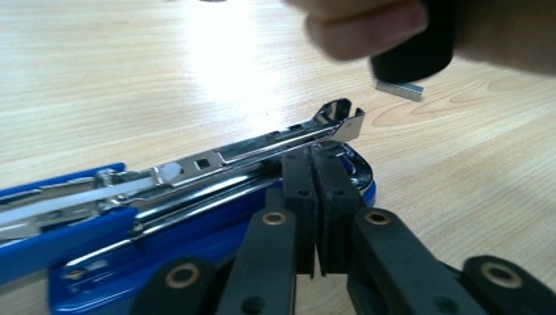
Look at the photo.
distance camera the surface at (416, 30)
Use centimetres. 7.4 cm
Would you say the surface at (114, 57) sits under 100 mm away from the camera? no
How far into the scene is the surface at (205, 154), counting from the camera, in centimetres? 10.7 cm
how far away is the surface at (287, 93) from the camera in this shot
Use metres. 0.218 m
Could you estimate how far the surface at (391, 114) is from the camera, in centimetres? 20.7 cm
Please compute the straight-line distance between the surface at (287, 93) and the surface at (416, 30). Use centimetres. 14.8 cm
